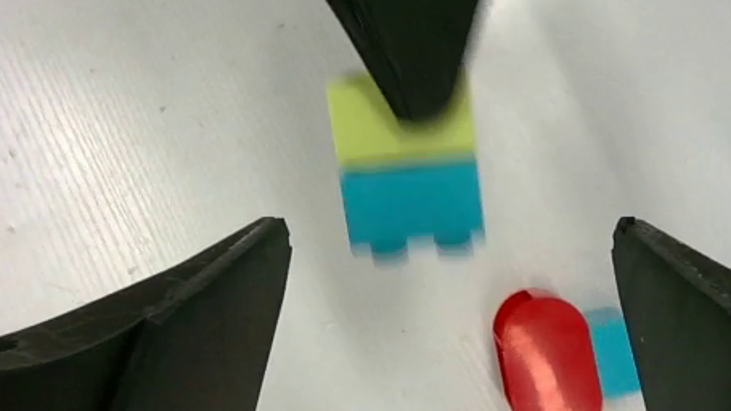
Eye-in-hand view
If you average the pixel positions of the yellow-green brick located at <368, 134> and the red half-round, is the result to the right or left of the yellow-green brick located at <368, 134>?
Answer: right
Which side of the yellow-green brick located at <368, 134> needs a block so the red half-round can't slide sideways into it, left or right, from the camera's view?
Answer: right
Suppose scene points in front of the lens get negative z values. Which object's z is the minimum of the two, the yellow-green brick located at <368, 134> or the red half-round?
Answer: the red half-round
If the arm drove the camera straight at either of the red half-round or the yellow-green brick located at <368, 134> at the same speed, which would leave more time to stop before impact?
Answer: the red half-round
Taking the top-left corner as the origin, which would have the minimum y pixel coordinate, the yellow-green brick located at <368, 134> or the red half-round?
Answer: the yellow-green brick
